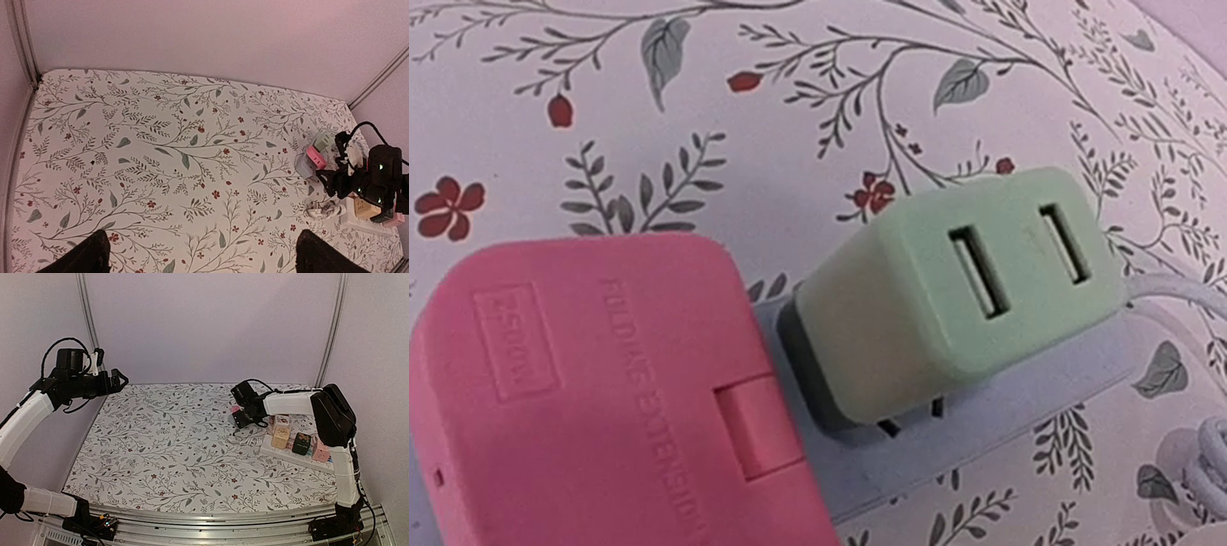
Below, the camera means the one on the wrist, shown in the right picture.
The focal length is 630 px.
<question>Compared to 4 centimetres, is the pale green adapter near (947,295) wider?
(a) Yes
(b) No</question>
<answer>(b)</answer>
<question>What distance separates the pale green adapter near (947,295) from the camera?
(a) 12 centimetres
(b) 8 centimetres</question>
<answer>(b)</answer>
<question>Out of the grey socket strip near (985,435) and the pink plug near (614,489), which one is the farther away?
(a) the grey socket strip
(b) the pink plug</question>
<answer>(a)</answer>
